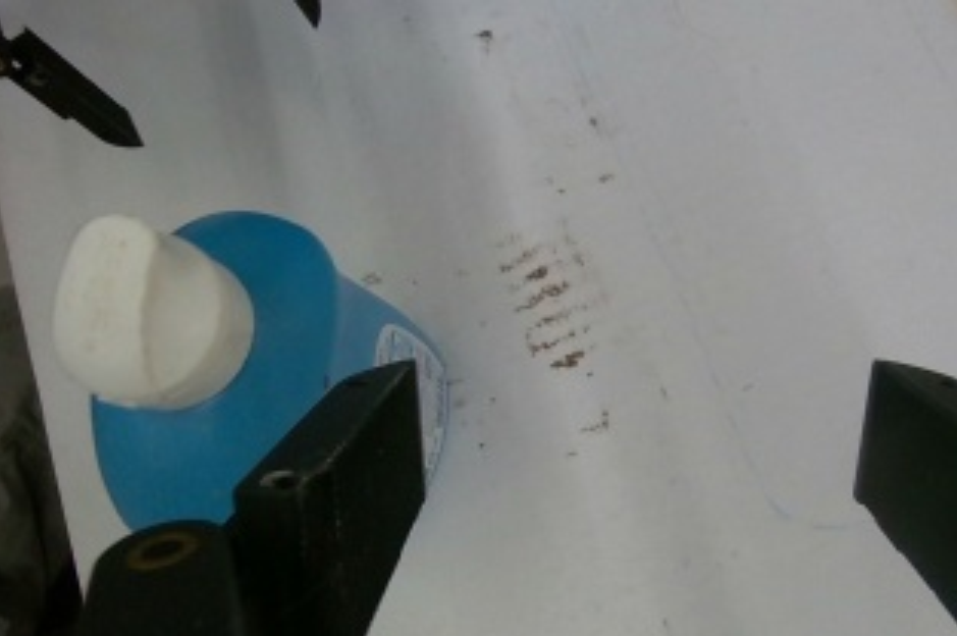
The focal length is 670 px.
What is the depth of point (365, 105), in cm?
33.9
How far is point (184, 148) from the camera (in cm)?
33.4
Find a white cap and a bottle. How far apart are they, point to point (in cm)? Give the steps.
White cap: at (151, 304), depth ≈ 11.6 cm
Bottle: at (215, 322), depth ≈ 12.5 cm
Difference in the image plane ≈ 0.7 cm
Depth difference = 12.5 - 11.6 = 0.9 cm
Total distance = sqrt(difference in the image plane^2 + depth difference^2) = sqrt(0.7^2 + 0.9^2) = 1.1 cm
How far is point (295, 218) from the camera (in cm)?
32.7
